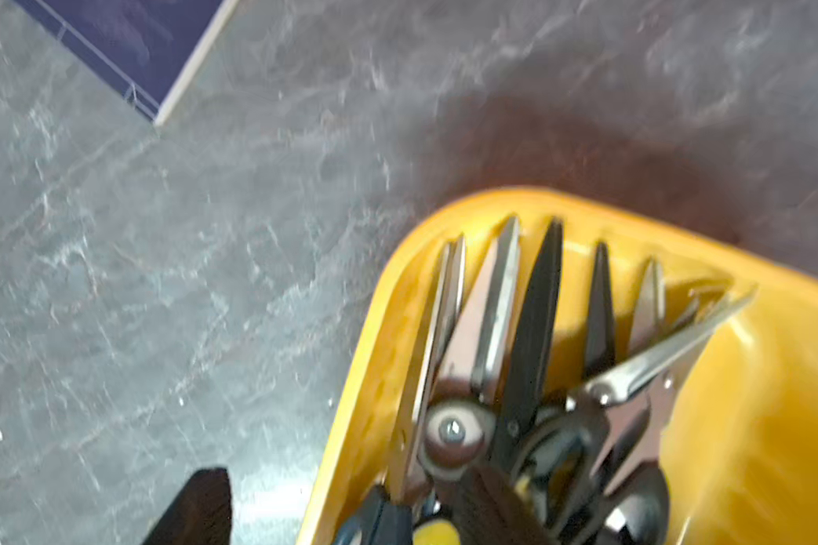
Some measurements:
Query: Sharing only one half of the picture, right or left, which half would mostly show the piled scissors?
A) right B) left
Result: A
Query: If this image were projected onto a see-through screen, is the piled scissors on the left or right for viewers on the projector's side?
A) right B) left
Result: A
